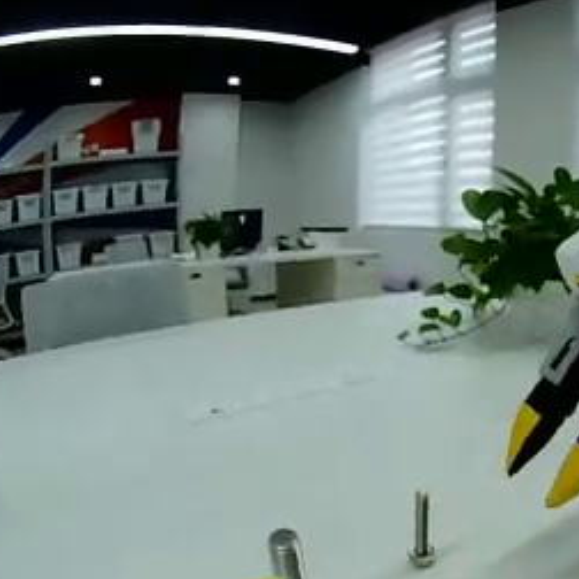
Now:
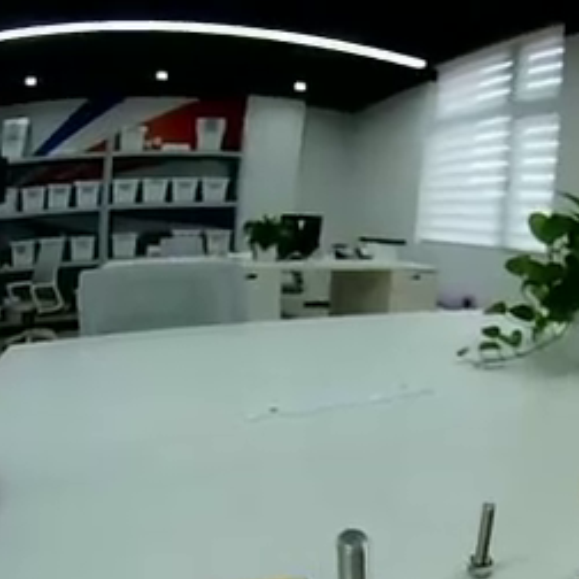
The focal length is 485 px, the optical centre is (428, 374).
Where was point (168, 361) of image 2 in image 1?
[112, 373]
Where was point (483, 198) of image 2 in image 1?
[423, 179]
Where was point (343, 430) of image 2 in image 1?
[283, 427]
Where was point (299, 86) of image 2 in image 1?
[233, 80]
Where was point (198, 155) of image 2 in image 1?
[136, 158]
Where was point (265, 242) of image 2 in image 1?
[207, 240]
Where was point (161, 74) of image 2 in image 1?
[95, 80]
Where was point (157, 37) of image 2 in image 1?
[88, 44]
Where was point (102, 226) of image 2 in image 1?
[45, 238]
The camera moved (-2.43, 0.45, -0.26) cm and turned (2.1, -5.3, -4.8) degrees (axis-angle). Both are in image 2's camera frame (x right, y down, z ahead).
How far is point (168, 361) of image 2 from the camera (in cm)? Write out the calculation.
In image 1: (112, 373)
Lens distortion: too large to triangulate
Depth ≈ 79.4 cm
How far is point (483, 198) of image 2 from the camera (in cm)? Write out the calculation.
In image 1: (423, 179)
Lens distortion: too large to triangulate
Depth ≈ 363.1 cm
